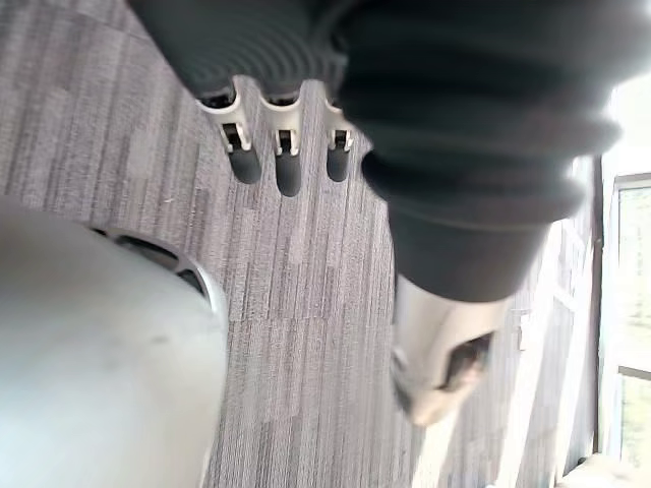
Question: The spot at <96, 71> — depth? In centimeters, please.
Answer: approx. 46.1 centimeters

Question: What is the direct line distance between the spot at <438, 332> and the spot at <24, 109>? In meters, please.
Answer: approx. 0.593 meters

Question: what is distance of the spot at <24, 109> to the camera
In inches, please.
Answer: approx. 16.2 inches

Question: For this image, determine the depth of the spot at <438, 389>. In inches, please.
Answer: approx. 4.3 inches

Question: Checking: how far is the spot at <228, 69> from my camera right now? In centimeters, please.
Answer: approx. 8.3 centimeters

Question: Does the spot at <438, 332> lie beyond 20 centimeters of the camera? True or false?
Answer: false

